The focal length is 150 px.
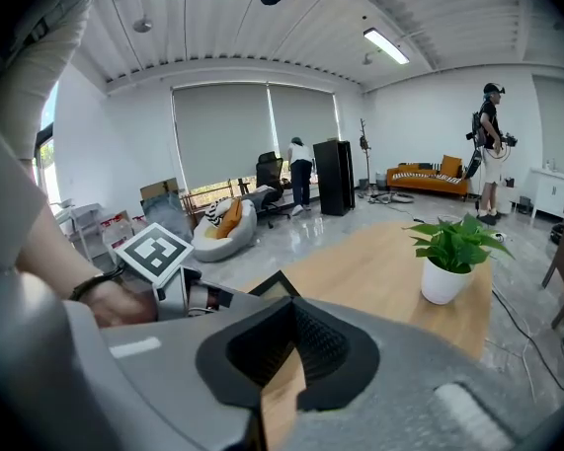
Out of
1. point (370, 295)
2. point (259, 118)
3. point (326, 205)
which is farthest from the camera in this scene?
point (259, 118)

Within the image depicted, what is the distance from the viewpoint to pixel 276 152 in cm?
263.5

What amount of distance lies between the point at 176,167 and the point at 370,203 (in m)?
3.143

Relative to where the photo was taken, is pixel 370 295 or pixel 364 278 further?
pixel 364 278

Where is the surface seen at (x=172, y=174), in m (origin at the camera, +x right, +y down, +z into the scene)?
(-1.661, -0.766, 1.937)

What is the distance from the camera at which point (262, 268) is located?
1216 mm

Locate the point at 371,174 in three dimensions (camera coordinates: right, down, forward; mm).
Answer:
(2410, -1399, 3508)

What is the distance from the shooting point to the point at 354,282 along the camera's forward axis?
0.333 meters

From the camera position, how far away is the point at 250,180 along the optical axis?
8.462ft

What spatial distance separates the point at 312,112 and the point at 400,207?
8.408ft

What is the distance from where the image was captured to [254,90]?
7.025 feet

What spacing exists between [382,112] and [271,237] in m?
3.957

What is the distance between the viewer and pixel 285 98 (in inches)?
94.37

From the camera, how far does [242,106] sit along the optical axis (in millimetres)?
2169

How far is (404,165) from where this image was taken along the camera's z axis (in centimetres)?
261.7

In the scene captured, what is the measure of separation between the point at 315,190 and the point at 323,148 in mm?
1229

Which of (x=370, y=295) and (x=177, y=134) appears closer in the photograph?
(x=370, y=295)

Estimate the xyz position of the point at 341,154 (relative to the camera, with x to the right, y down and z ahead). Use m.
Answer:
(0.818, -1.001, 1.877)

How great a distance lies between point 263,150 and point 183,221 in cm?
179.1

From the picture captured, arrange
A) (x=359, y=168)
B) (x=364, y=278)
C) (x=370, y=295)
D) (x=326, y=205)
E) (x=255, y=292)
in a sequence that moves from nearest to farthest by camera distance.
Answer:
(x=255, y=292)
(x=370, y=295)
(x=364, y=278)
(x=326, y=205)
(x=359, y=168)

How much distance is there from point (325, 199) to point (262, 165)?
47.37 inches

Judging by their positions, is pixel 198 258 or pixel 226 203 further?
pixel 226 203

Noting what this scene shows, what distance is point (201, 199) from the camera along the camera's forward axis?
228.8cm
